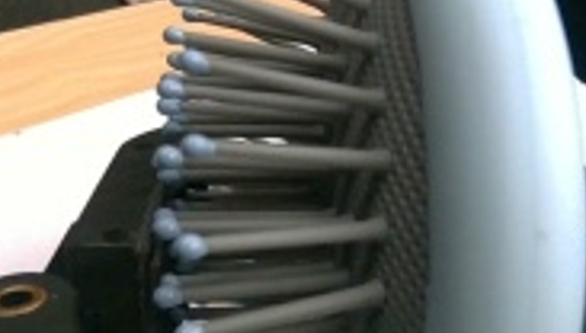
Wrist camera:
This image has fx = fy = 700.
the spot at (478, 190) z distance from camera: 6.4 centimetres
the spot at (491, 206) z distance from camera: 6.3 centimetres
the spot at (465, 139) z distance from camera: 6.5 centimetres
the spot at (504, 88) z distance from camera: 6.4 centimetres
